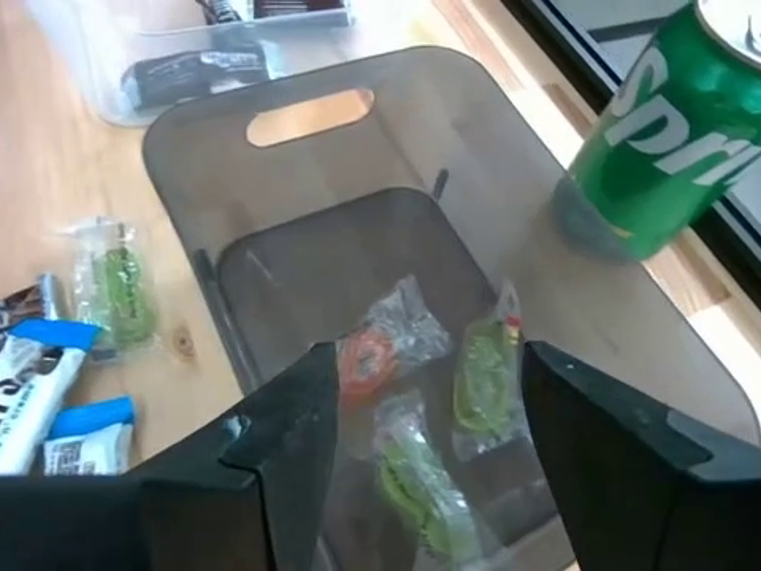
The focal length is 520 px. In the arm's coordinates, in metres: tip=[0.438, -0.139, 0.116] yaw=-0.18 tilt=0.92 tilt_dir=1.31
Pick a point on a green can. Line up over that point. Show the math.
Green can: pixel (720, 92)
Going straight down, the gripper lands at: (394, 474)
Gap right in the image ≈ 0.105 m
Gap up in the image ≈ 0.111 m
Image right, in the arm's axes = (cos(yaw), sin(yaw)) = (cos(-0.18), sin(-0.18)) = (0.984, -0.179)
Image up, in the arm's axes = (-sin(yaw), cos(yaw)) = (0.179, 0.984)
Move = gap right · image right + gap up · image up = 0.105 · (0.984, -0.179) + 0.111 · (0.179, 0.984) = (0.123, 0.090) m
Goal = tip + move = (0.438, -0.139) + (0.123, 0.090) = (0.561, -0.049) m
Distance to move = √(0.123² + 0.090²) = 0.152 m
Already lined up (within 0.02 m)? 0.152 ≥ 0.02, so no
